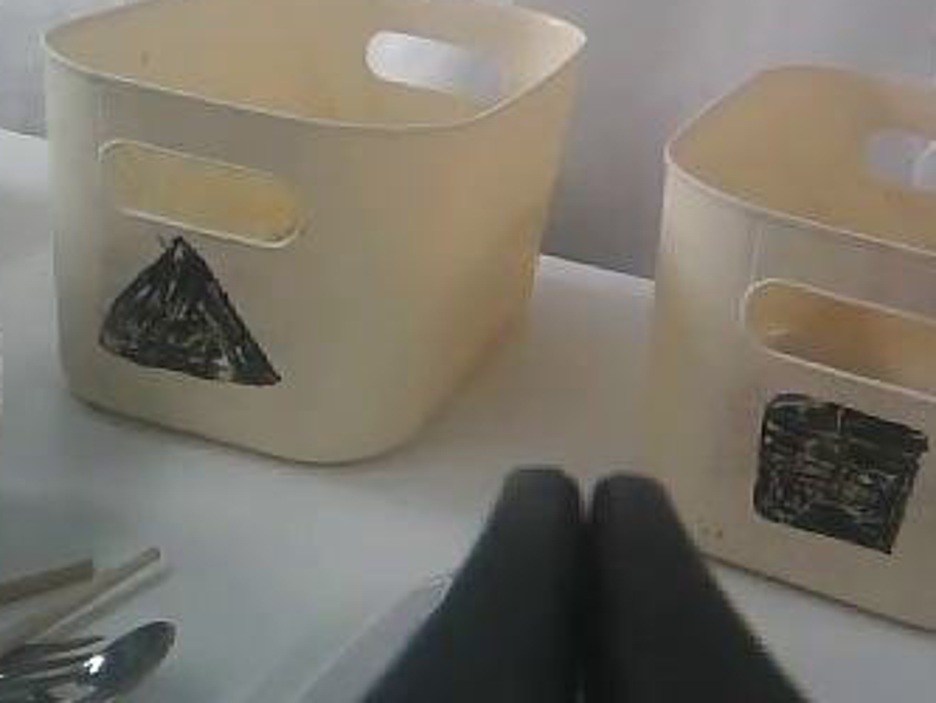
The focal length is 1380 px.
- From the wrist camera view, how far is the spoon at 96,681 from the fingertips (cm)? Answer in JSON.
- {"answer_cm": 35.0}
